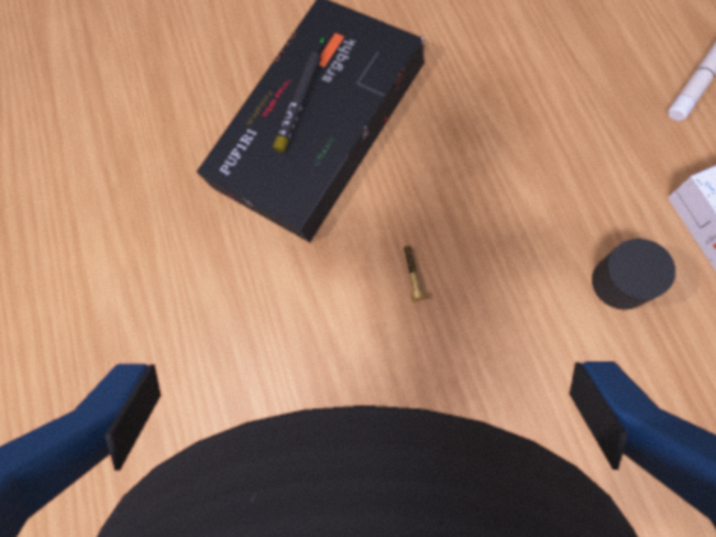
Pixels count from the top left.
the marker at (707, 69) camera distance	0.373 meters
d(the box at (326, 119), the pen at (298, 99))	0.025 meters
the pen at (298, 99) camera range	0.381 meters
range to the spot at pixel (511, 73)	0.408 meters
the box at (326, 119) depth value	0.384 meters
